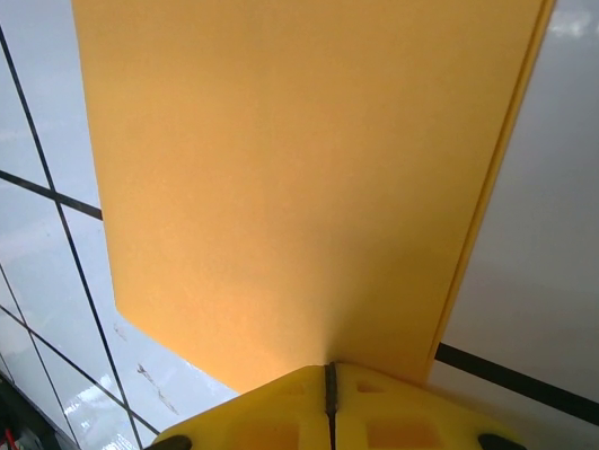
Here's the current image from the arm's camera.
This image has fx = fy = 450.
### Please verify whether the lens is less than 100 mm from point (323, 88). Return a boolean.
true

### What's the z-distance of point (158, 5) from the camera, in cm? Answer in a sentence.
Point (158, 5) has a depth from the camera of 8.3 cm.

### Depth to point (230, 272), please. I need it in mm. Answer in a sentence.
The camera is separated from point (230, 272) by 103 mm.

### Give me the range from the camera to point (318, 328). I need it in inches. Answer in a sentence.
Point (318, 328) has a depth from the camera of 3.6 in.

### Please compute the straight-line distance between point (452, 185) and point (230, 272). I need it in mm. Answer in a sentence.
Measured point to point, point (452, 185) and point (230, 272) are 58 mm apart.

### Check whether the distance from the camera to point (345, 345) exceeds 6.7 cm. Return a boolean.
true

